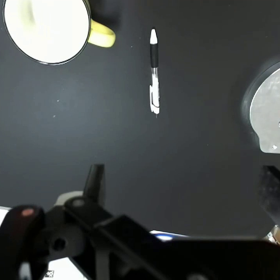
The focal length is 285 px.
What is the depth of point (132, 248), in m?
0.08
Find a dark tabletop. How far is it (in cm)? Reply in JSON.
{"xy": [15, 116], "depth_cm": 46.4}
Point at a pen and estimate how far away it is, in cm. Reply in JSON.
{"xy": [154, 73], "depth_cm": 43.4}
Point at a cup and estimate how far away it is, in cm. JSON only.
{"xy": [49, 31], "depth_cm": 32.0}
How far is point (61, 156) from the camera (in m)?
0.51
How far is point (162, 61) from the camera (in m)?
0.43
